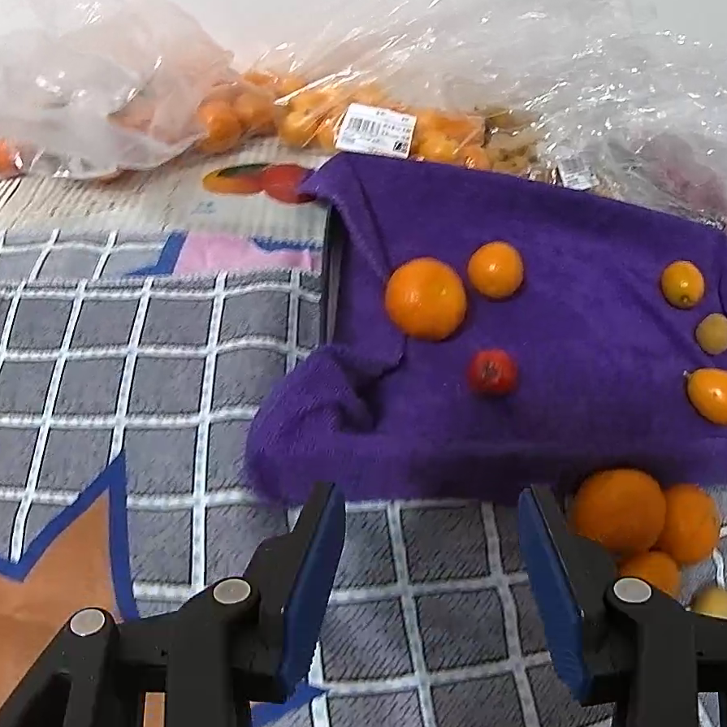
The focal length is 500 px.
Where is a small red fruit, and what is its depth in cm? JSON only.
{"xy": [491, 369], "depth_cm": 23.4}
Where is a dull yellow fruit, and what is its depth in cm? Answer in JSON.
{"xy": [714, 333], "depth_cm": 30.2}
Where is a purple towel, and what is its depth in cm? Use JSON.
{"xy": [569, 260], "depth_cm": 33.5}
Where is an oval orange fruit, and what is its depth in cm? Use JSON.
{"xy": [718, 394], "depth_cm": 26.1}
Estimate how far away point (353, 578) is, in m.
0.184
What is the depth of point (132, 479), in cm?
18.0
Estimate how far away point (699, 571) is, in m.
0.219
